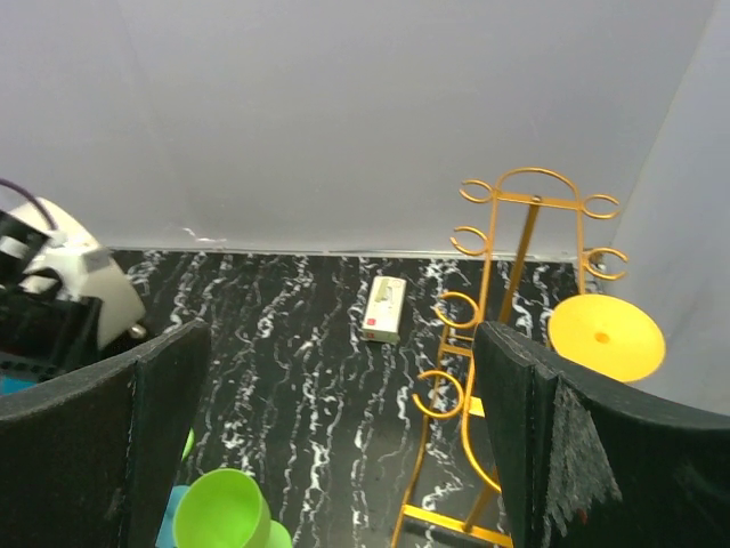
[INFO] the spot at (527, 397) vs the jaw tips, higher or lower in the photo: lower
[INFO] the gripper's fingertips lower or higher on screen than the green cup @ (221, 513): higher
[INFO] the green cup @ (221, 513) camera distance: 47.1 cm
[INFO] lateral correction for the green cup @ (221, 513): 14.4 cm left
